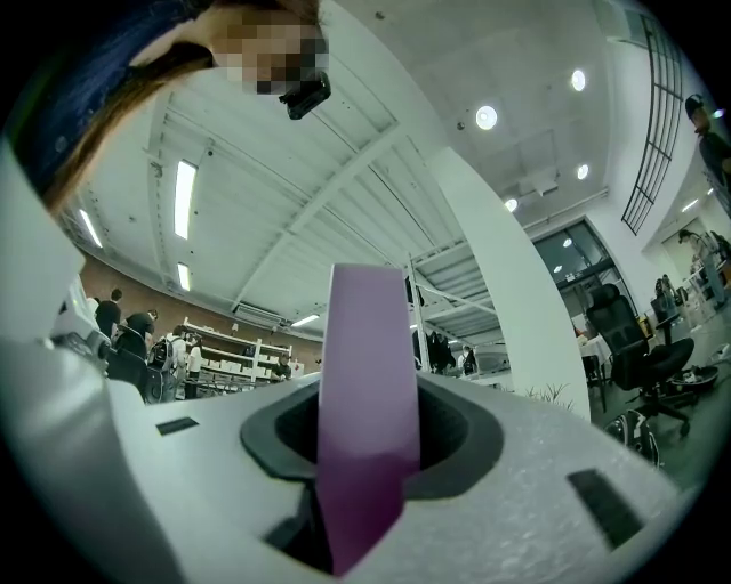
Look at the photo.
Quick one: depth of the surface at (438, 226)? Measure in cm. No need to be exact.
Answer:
222 centimetres.
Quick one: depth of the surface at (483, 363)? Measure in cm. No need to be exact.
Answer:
117 centimetres.
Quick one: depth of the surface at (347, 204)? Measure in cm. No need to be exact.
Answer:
194 centimetres.
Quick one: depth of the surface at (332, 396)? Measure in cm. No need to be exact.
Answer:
6 centimetres.
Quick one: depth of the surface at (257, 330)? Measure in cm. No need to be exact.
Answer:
449 centimetres.
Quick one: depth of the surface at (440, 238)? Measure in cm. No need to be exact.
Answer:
243 centimetres.
